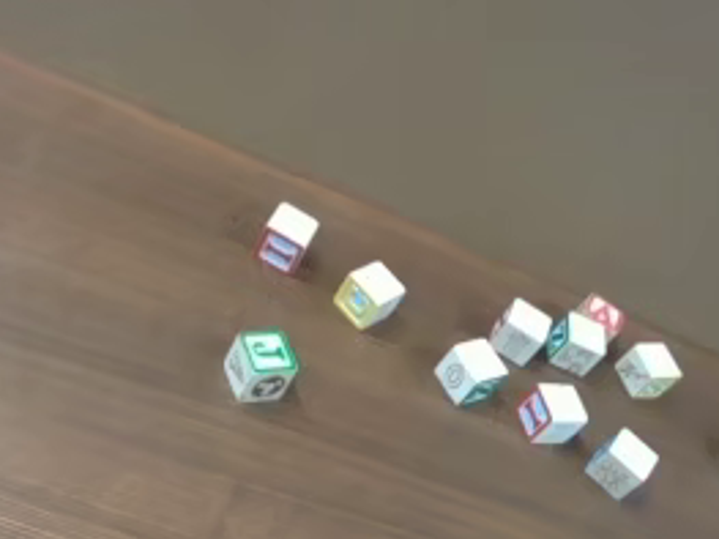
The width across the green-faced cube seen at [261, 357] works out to 4.2 cm.
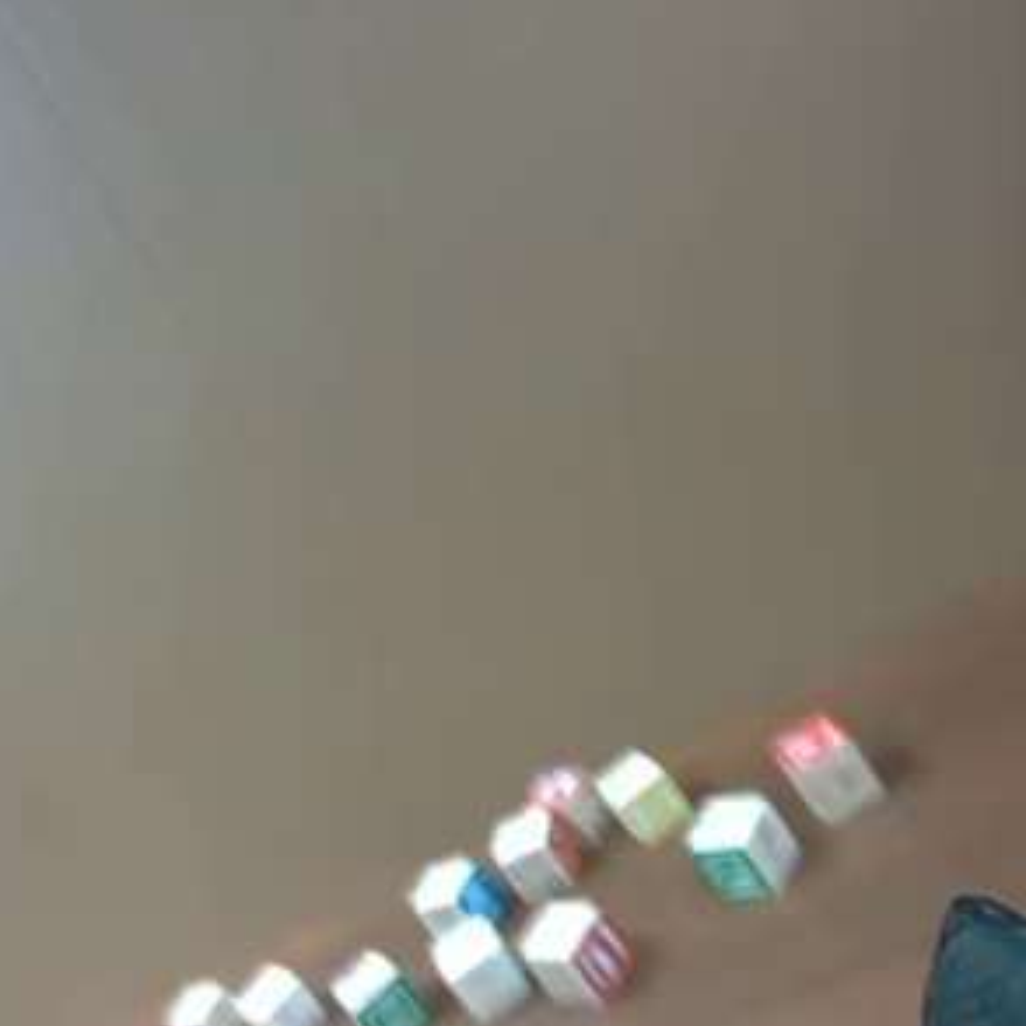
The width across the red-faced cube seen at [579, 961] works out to 4.8 cm.
